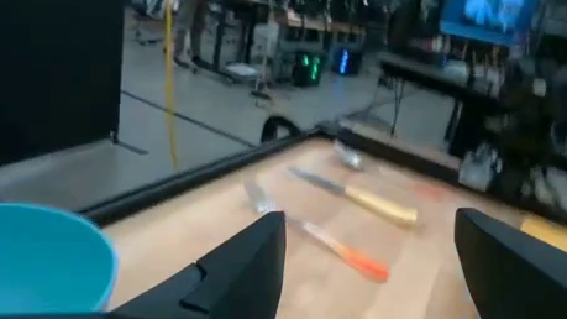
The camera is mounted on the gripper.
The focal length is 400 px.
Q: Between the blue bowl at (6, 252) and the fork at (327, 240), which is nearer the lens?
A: The blue bowl
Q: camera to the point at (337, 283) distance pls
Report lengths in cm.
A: ~39.5cm
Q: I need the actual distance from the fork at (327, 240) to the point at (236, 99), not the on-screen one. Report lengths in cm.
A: ~386.1cm
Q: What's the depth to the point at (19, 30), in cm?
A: ~233.0cm
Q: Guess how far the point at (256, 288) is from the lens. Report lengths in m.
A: ~0.081m
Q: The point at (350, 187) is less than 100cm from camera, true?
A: Yes
